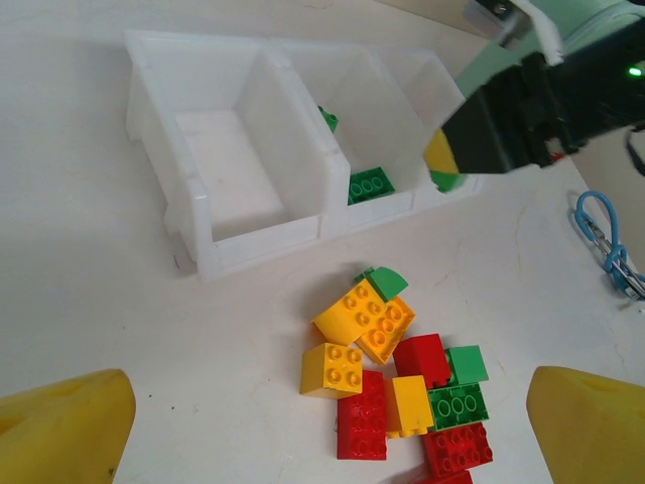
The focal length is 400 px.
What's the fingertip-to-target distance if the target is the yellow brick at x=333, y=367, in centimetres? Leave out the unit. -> 19.3
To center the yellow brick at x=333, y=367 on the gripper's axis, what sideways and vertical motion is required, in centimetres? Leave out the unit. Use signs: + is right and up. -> [0.5, -12.9]
